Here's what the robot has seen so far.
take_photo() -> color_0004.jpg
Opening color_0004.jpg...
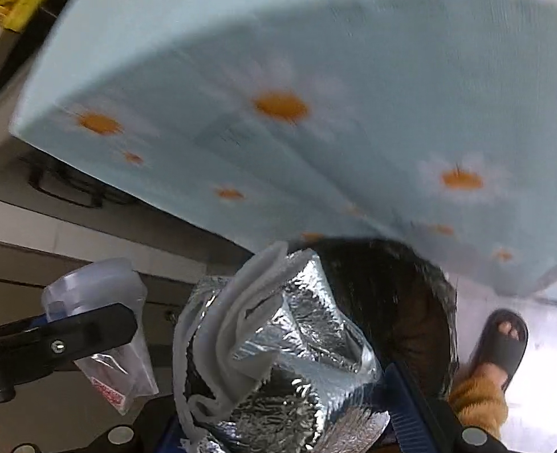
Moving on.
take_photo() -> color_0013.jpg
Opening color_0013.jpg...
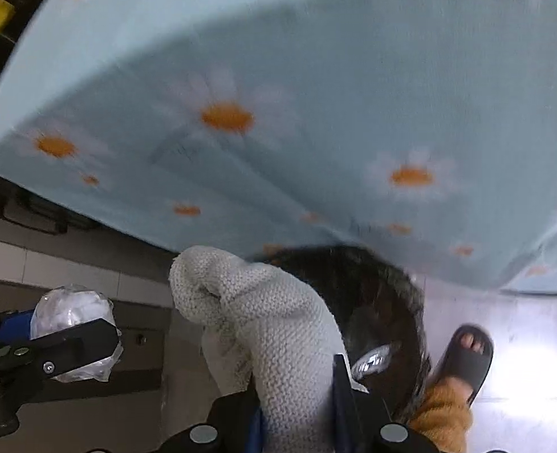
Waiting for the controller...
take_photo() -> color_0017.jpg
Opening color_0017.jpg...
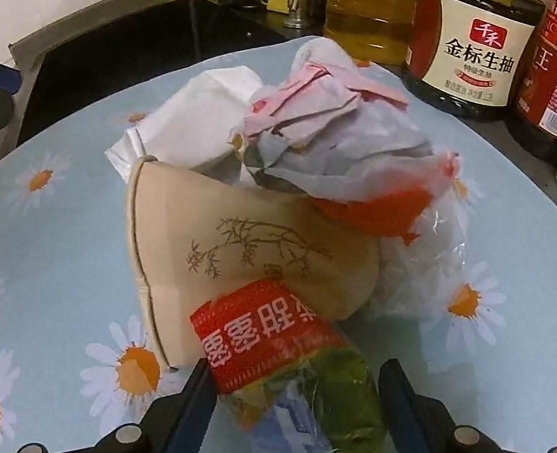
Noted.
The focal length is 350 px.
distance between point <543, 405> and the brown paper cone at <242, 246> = 0.145 meters.
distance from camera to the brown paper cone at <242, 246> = 0.104 meters.
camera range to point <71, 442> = 0.110 meters.
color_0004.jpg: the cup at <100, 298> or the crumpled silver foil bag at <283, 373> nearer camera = The crumpled silver foil bag.
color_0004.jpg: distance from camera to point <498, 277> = 0.345 meters.
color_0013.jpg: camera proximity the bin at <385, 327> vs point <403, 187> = Point <403, 187>.
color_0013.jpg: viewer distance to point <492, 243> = 0.249 meters.
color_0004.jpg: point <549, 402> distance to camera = 0.580 meters.
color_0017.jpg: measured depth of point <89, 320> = 0.148 meters.
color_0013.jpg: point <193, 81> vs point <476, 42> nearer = Point <476, 42>.
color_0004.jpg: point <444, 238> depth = 0.274 meters.
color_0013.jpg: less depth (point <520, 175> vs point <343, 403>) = Point <343, 403>.
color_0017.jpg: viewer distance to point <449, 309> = 0.141 meters.
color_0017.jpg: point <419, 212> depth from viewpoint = 0.091 meters.
